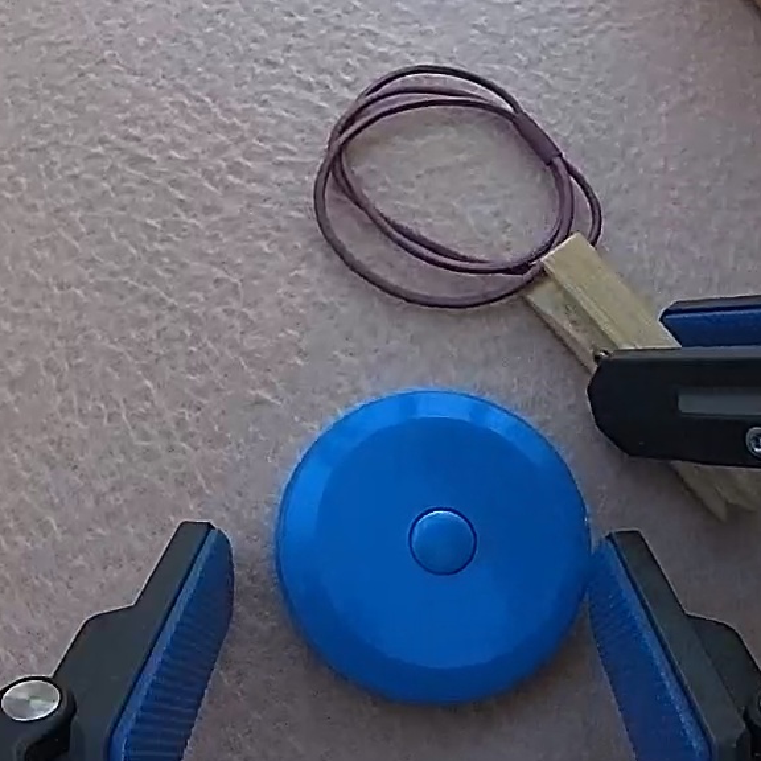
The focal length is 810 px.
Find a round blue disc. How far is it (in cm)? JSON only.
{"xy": [432, 526], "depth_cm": 11.9}
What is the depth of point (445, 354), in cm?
14.6
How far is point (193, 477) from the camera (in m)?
0.130
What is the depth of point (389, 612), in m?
0.114
